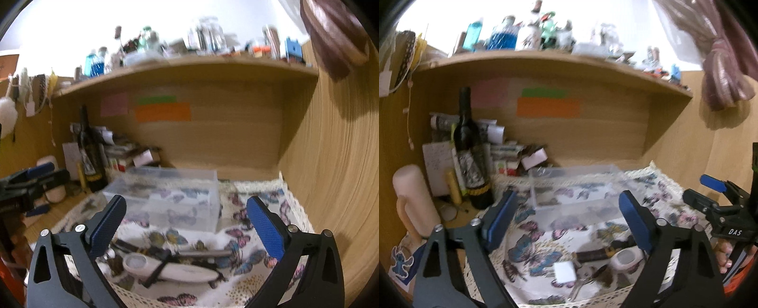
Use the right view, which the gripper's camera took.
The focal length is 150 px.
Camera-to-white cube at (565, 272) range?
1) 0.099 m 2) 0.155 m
2

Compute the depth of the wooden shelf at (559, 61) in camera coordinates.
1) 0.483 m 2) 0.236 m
2

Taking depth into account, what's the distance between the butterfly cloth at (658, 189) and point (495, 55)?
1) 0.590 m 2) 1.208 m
1

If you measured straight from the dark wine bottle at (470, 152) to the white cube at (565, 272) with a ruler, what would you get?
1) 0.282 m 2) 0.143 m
1

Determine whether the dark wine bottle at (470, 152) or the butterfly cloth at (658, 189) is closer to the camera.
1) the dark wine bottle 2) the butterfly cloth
1

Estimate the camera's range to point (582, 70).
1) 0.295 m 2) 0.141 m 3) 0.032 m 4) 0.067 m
1

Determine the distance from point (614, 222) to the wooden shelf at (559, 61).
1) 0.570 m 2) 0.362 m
2

